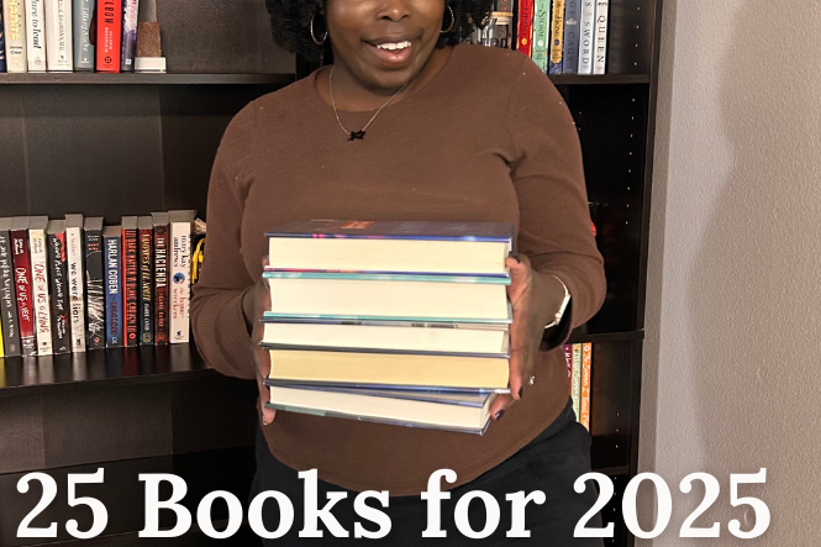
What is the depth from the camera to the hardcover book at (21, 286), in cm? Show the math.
Opposite edges: (19, 216), (27, 356)
Physical size across the line of sight ≈ 24.8 cm
Size in pixels = √((27 - 19)² + (356 - 216)²) = 140 px
Focal length ≈ 910 px
Distance = focal length · physical size / size in pixels = 910 · 24.8 / 140 = 161.2 cm
